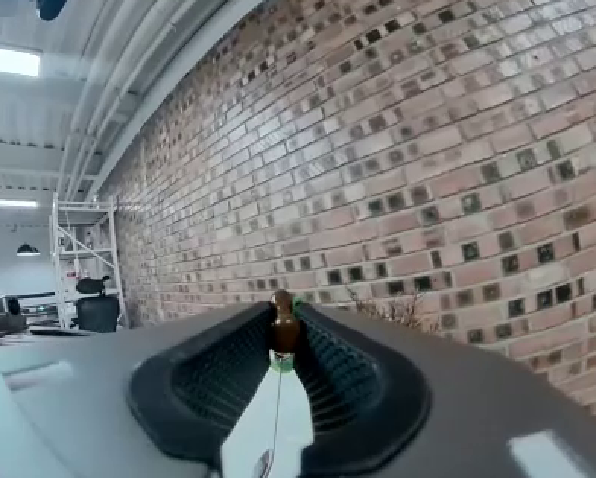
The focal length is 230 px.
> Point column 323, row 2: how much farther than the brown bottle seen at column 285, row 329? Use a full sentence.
The range offset of point column 323, row 2 beyond the brown bottle seen at column 285, row 329 is 20.2 in.
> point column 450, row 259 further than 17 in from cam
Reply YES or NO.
YES
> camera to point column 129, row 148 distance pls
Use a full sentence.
The scene depth at point column 129, row 148 is 68.6 in.
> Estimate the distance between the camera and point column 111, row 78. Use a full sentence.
The camera's distance to point column 111, row 78 comes out to 41.9 in.
